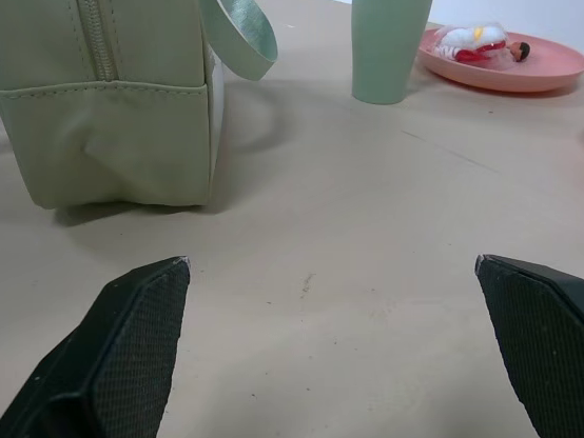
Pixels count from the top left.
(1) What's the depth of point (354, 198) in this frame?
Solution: 26.9 cm
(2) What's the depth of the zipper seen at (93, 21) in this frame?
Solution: 18.3 cm
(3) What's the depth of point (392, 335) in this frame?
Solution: 18.3 cm
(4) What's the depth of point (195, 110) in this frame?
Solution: 21.2 cm
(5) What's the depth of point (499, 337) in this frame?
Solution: 9.2 cm
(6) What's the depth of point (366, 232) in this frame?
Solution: 24.2 cm
